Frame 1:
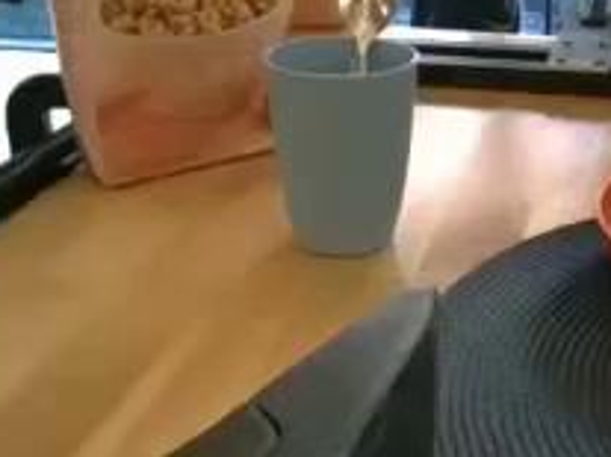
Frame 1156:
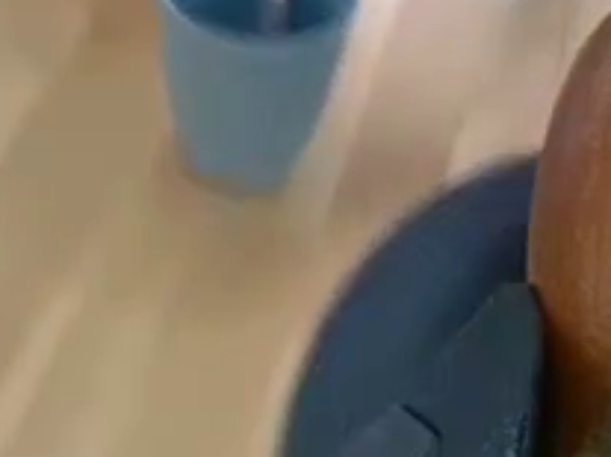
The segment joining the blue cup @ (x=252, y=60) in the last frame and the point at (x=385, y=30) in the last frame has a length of 16.6 cm.
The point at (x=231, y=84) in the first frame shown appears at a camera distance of 63.3 cm.
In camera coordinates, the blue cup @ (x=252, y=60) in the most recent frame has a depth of 35.6 cm.
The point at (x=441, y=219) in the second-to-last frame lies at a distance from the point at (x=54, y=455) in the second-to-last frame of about 24.3 cm.
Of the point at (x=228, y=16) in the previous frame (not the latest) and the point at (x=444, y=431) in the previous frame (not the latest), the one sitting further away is the point at (x=228, y=16) in the previous frame (not the latest).
